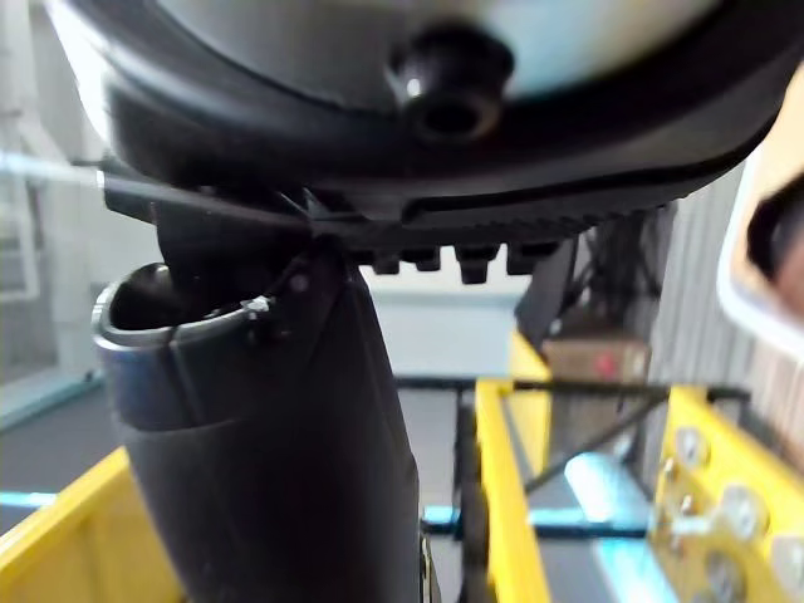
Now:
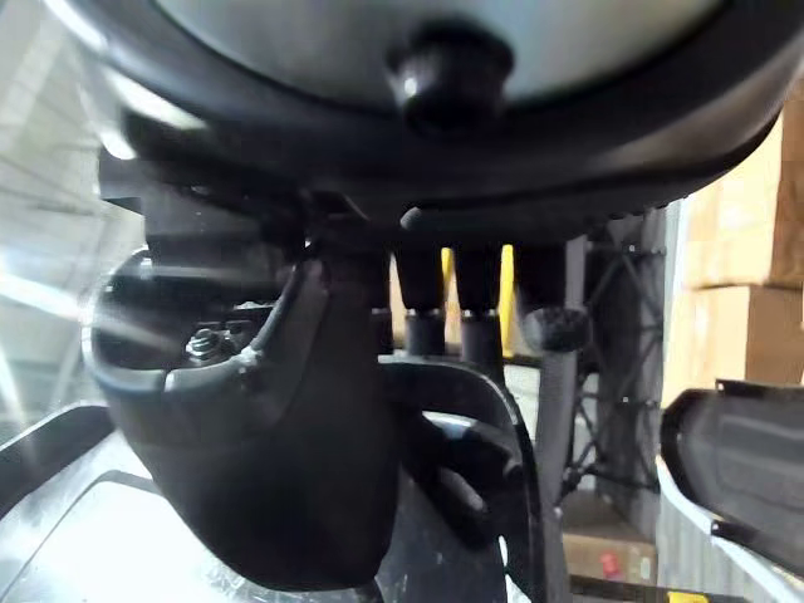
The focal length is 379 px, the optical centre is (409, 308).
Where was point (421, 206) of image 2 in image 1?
on the gripper
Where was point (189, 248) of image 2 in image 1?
moved
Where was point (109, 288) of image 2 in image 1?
moved
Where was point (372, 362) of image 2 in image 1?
moved
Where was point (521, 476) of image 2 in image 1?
moved
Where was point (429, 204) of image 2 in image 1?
on the gripper
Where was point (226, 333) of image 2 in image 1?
moved
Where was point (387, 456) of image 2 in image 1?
moved
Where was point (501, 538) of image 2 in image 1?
out of view
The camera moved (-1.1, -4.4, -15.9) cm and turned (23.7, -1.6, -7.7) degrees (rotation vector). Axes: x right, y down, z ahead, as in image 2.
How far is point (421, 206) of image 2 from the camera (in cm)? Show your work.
Match in image 1: it moves with the camera, so can't triangulate
Depth: about 7.0 cm
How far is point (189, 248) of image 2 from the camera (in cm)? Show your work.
Match in image 1: it moved, so can't triangulate
Depth: about 6.8 cm
